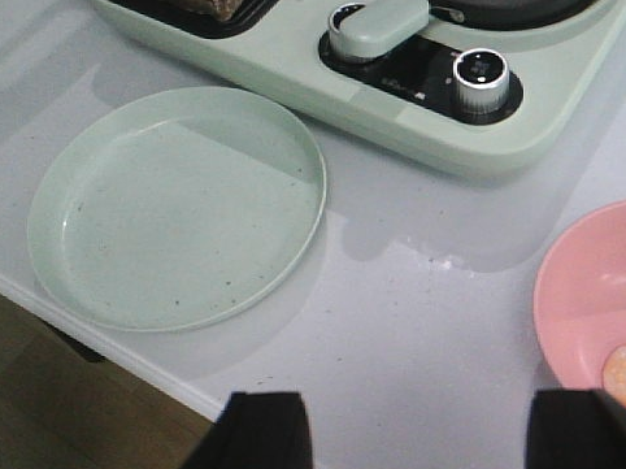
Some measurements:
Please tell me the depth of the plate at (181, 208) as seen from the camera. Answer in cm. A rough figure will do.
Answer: approx. 42 cm
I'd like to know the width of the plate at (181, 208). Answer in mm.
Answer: approx. 181 mm
